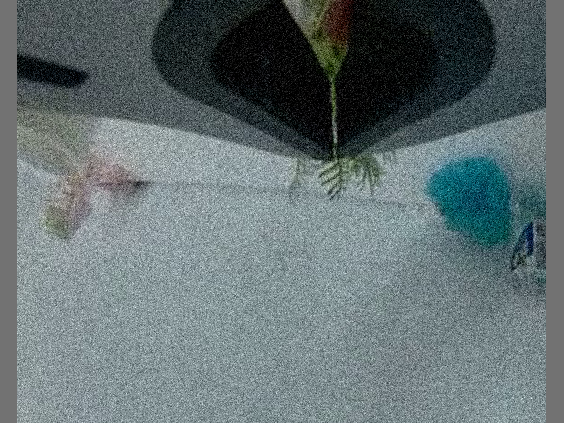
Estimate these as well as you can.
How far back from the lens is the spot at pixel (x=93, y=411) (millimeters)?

450

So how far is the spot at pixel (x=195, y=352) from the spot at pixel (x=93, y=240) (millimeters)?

401

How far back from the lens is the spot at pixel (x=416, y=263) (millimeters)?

434

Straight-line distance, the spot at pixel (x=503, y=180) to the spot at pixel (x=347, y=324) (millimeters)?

326

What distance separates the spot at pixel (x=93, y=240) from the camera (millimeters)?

642

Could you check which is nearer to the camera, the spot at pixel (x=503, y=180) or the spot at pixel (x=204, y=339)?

spot at pixel (x=503, y=180)

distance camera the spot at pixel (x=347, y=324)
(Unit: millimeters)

413

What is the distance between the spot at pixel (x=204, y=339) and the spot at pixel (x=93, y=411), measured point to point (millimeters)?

326

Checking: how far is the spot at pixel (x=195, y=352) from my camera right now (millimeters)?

454

